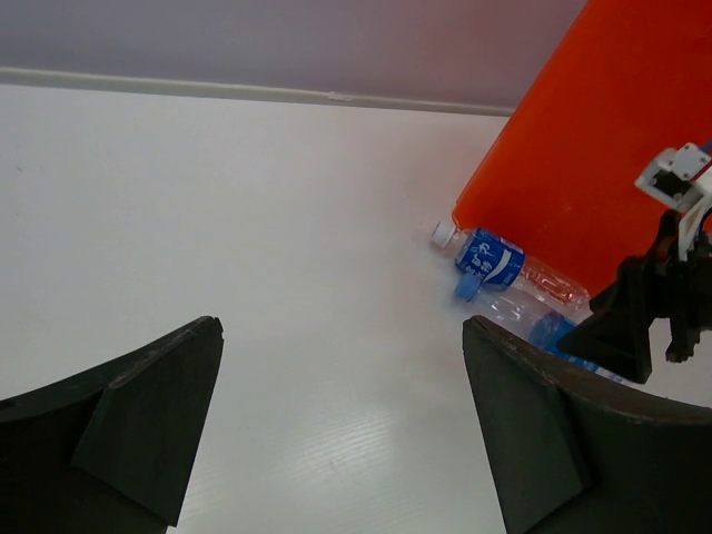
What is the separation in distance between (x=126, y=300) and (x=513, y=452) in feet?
1.335

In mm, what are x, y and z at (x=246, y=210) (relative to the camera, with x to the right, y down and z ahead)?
(-134, -75, 519)

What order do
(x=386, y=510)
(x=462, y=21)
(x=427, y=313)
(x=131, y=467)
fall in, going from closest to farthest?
1. (x=131, y=467)
2. (x=386, y=510)
3. (x=427, y=313)
4. (x=462, y=21)

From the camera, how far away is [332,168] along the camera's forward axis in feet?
1.987

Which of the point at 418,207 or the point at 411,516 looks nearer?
the point at 411,516

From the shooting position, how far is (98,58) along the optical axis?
564 mm

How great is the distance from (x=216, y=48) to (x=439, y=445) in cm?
58.2

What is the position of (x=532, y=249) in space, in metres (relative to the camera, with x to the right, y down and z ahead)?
(0.229, -0.031, 0.574)

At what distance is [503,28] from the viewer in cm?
70.9

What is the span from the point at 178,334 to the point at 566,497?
0.338ft

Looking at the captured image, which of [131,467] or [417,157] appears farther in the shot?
[417,157]

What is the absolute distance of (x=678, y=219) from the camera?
0.322 m

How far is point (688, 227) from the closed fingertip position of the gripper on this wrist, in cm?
29.3

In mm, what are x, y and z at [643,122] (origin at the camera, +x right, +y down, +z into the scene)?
(275, -145, 416)

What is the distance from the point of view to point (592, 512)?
70 mm

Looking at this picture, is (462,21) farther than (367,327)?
Yes

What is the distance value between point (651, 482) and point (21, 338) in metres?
0.454

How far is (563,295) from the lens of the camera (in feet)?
1.831

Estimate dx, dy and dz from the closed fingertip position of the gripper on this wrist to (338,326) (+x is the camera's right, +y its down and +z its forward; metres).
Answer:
(-0.016, 0.042, 0.324)

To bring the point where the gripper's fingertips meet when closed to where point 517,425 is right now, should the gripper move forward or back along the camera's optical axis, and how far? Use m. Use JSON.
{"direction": "back", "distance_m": 0.051}

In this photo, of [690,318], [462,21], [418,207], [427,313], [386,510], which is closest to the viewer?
[690,318]

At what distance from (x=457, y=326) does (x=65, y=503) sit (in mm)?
482

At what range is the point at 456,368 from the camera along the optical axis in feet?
1.613

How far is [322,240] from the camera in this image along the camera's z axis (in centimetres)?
53.0

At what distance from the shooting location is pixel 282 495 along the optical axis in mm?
367

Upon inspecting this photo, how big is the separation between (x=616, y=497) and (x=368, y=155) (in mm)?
621

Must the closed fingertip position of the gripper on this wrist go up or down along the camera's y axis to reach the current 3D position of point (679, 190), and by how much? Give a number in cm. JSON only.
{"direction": "up", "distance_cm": 7.5}
